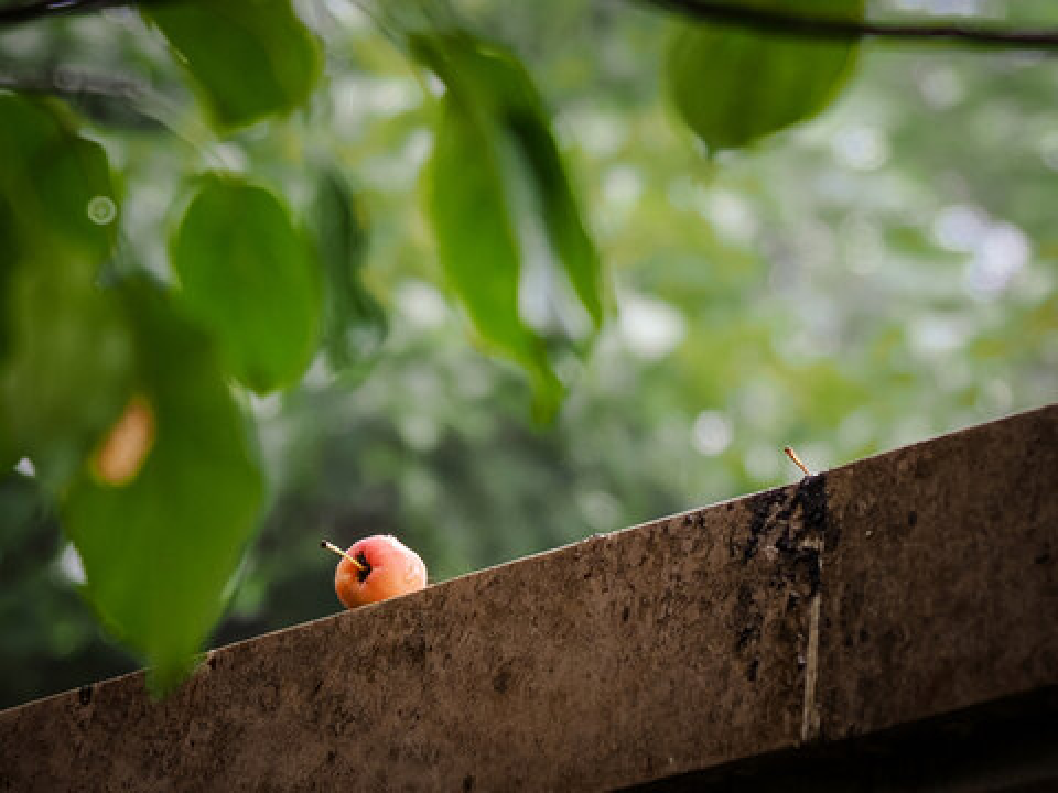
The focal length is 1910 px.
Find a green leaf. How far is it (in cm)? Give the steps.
Position in the image: (168, 496)
Edge pixels: (155, 681), (164, 298)
Size in the image = √((164 - 155)² + (681 - 298)²) = 383 px
True size ≈ 7.0 cm
Distance from the camera = focal length × true size / size in the image = 1910 × 7.0 / 383 = 34.9 cm
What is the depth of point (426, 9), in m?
0.40
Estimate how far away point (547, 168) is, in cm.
39.7
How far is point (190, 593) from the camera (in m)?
0.34
